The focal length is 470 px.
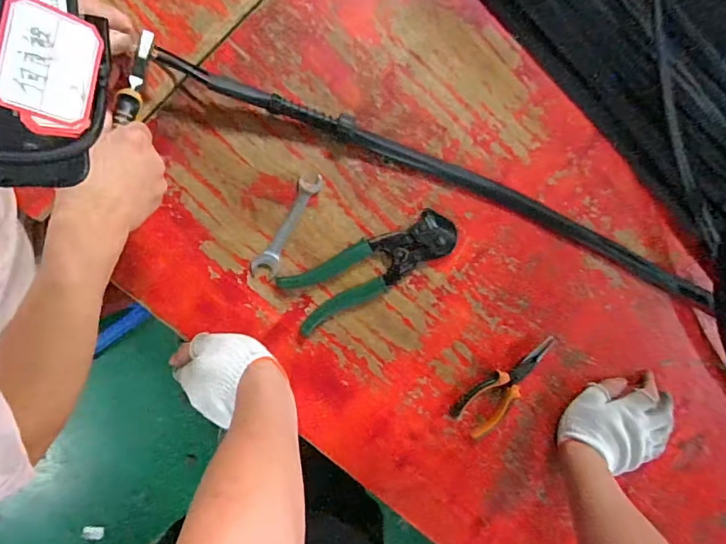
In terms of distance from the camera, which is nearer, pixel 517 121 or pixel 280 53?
pixel 280 53

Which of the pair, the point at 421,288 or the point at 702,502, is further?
the point at 702,502

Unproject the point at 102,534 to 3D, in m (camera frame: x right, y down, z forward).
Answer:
(-0.695, 0.703, 1.252)

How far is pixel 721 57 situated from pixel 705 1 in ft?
0.202

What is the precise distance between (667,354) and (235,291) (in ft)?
1.905

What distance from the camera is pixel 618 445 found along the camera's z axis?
1.837ft

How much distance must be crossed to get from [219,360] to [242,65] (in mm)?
338

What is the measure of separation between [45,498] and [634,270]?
1.483 meters

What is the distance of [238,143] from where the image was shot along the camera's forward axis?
21.49 inches

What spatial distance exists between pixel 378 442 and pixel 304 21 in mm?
514

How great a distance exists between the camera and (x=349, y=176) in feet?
1.859

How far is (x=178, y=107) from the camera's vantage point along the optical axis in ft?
1.749

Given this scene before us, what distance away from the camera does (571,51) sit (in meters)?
0.569

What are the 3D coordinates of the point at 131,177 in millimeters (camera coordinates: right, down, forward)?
(-195, -79, 394)

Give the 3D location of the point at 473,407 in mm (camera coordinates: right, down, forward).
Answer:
(138, 170, 588)

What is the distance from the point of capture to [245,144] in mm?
547

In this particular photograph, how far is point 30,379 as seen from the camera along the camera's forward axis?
37.6cm

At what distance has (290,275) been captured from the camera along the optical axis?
1.823 ft

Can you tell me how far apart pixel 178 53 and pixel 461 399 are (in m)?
0.532

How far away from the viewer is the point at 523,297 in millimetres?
607
